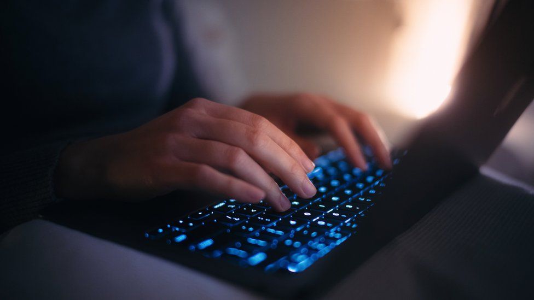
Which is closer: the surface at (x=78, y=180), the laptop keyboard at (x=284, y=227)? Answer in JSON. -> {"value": "laptop keyboard at (x=284, y=227)"}
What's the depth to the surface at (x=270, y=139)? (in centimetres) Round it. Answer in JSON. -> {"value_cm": 42}
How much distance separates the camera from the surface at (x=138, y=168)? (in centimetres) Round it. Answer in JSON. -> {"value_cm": 41}
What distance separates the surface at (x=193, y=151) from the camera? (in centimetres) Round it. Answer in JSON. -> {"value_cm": 41}
